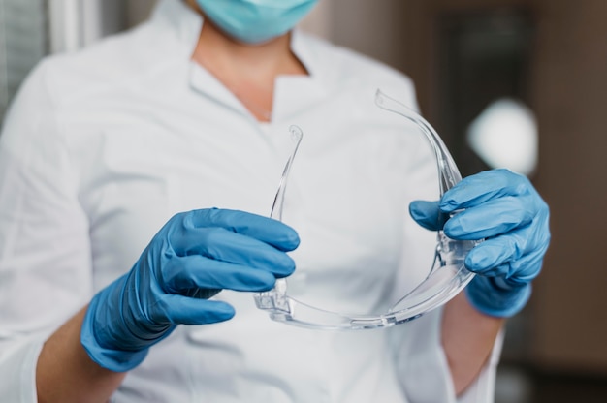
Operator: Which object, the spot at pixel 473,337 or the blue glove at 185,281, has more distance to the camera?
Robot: The spot at pixel 473,337 is the more distant one.
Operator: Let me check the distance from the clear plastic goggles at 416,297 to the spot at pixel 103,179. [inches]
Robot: Around 11.7 inches.
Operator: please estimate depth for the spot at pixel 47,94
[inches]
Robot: About 40.9 inches from the camera.
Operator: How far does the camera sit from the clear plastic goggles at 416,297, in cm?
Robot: I'd say 96.4 centimeters.
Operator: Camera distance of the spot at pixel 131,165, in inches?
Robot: The spot at pixel 131,165 sits about 40.6 inches away.
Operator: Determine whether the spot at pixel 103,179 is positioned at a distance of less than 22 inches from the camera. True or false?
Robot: False.
